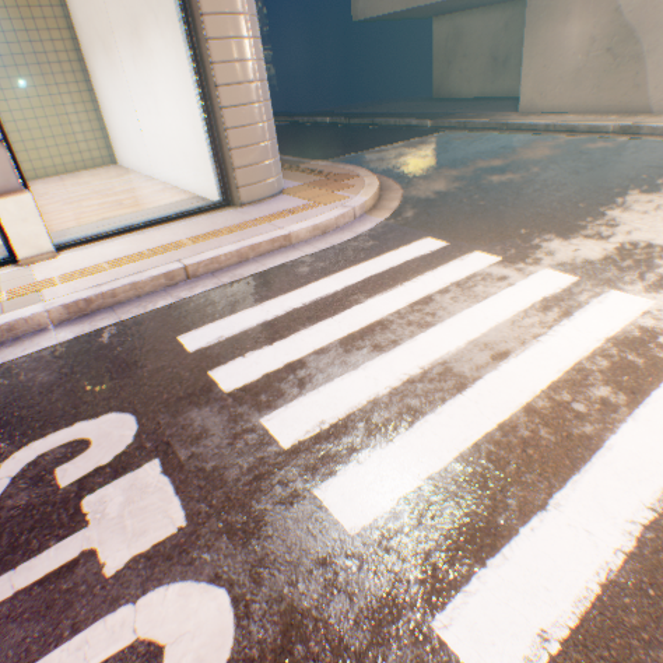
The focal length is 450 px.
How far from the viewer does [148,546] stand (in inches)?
89.3

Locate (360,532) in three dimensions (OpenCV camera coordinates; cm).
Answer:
(14, 94, 220)

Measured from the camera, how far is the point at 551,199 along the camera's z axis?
20.4ft

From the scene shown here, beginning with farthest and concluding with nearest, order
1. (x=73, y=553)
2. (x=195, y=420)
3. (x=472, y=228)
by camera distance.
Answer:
1. (x=472, y=228)
2. (x=195, y=420)
3. (x=73, y=553)

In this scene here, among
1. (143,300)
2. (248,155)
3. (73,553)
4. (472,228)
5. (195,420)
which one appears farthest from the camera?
(248,155)

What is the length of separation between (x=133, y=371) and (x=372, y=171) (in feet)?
23.0

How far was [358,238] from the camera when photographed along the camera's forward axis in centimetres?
569

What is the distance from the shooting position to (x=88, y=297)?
4490mm

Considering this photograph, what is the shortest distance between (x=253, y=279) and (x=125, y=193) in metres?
5.51

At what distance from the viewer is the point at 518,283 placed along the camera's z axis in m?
4.16

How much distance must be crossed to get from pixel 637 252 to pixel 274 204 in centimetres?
474

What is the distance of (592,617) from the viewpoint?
1777mm

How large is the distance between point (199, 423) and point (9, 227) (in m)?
4.14

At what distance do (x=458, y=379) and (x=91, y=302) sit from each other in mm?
3636

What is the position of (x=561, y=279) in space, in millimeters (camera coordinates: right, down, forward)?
(2156, -505, 4132)

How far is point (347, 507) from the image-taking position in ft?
7.62

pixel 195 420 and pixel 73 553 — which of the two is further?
pixel 195 420

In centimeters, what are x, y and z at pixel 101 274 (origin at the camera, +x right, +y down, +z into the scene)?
(-254, -65, 496)

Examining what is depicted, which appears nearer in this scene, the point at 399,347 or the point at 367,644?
the point at 367,644

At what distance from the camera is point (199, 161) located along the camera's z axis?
728 centimetres

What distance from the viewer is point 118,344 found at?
401cm

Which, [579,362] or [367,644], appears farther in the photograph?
[579,362]

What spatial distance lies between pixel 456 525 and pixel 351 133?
14505 millimetres
